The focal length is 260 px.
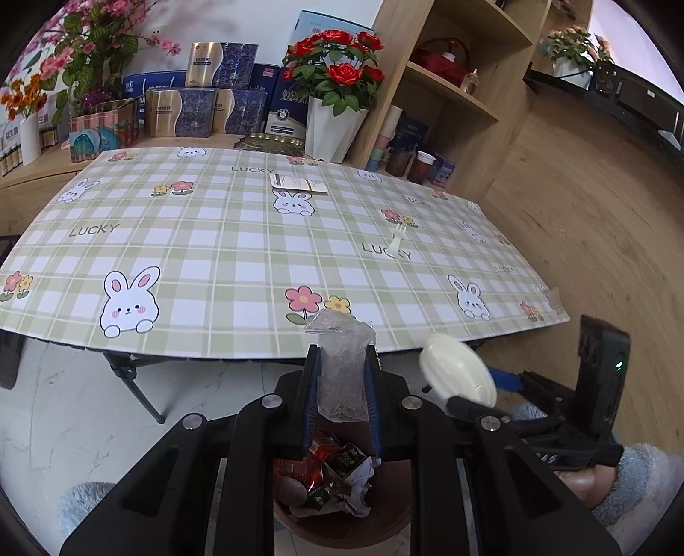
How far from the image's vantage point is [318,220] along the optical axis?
1.391 ft

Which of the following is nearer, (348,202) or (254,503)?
(254,503)

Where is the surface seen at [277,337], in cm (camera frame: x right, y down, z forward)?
(-6.1, 5.2, 24.9)

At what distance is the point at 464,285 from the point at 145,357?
467mm

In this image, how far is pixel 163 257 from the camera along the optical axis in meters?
0.267

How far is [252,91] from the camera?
2.102ft

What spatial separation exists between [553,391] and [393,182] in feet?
2.153

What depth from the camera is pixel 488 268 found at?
51.5cm

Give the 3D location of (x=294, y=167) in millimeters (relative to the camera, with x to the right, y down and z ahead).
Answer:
(-105, -270, 563)

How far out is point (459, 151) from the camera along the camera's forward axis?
86.2cm

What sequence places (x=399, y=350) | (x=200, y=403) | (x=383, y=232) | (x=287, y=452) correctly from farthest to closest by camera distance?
(x=200, y=403) > (x=383, y=232) > (x=399, y=350) > (x=287, y=452)

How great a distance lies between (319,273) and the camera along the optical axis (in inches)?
13.15

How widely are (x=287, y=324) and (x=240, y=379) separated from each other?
0.523m

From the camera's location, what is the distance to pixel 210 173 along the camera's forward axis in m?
0.442

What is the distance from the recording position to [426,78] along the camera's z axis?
57.6 cm

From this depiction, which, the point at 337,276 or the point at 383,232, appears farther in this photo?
the point at 383,232

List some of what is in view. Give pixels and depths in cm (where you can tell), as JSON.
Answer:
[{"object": "brown trash bin", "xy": [342, 524]}, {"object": "white printed packet", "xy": [298, 182], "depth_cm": 47.4}, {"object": "pale tiled floor", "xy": [64, 406]}, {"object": "crumpled clear plastic wrapper", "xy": [342, 367]}, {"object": "white plastic fork", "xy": [395, 243], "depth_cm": 44.3}, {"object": "checked tablecloth", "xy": [213, 239], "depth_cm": 31.6}]

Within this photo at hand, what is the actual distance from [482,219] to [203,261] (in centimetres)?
84.3
